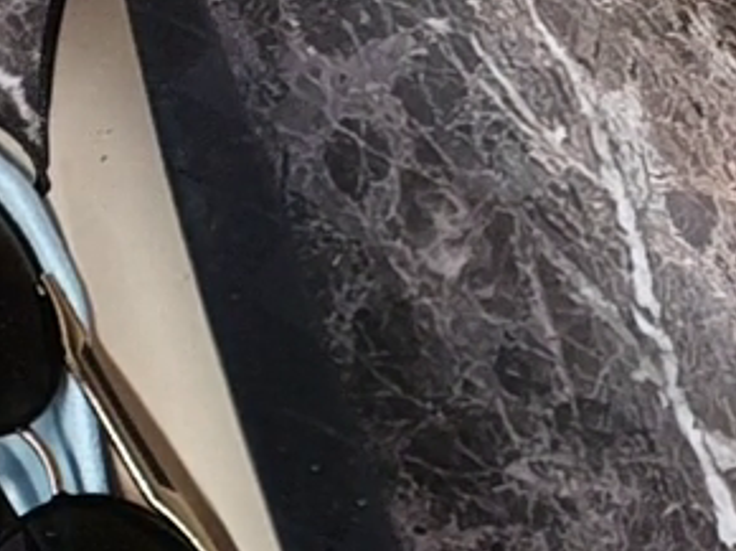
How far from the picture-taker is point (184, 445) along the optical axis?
0.114m

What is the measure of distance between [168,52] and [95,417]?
5.6 centimetres

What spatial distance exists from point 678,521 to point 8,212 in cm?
14.4

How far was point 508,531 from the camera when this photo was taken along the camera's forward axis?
0.160 m

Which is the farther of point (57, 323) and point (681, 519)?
point (681, 519)

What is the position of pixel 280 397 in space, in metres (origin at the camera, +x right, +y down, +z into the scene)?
(-0.008, 0.011, 0.082)

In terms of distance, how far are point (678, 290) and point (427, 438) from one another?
73mm

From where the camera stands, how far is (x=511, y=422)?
0.169 metres

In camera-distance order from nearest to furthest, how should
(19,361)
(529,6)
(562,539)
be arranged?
(19,361)
(562,539)
(529,6)

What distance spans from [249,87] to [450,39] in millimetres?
52

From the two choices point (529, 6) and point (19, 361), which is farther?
point (529, 6)

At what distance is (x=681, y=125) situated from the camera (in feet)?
0.708

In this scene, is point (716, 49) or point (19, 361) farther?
point (716, 49)

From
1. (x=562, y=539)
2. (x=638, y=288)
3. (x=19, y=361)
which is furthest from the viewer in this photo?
(x=638, y=288)

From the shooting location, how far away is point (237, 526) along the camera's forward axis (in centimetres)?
10.6

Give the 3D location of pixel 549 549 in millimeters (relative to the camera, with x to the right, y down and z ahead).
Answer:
(35, 53, 160)

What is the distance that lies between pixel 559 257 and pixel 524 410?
0.037m

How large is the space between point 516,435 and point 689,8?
0.480 ft

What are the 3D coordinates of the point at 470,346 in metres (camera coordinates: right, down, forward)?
(0.021, 0.014, 0.174)

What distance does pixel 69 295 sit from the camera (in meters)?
0.133

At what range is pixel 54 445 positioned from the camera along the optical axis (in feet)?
0.393

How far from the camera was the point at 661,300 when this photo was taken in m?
0.191

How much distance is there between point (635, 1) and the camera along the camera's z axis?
9.12 inches
